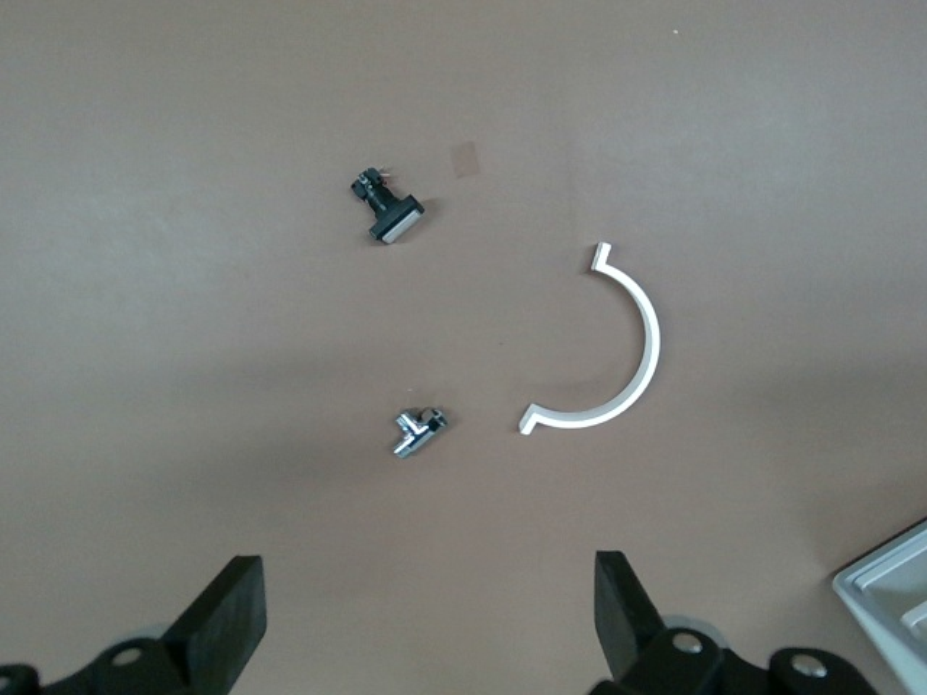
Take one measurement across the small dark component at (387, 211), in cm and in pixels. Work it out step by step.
True span ≈ 6.4 cm
Edges: (356, 180), (406, 230)
Span in the image = √((406 - 356)² + (230 - 180)²) = 71 px
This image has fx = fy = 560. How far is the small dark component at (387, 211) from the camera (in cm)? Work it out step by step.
Depth = focal length · true span / span in the image = 560 · 6.4 / 71 = 50.5 cm
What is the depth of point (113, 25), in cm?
50.6
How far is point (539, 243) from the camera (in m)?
0.529
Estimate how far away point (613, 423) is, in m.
0.556
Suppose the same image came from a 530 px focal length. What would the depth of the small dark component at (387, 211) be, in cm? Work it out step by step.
Depth = focal length · true span / span in the image = 530 · 6.4 / 71 = 47.8 cm
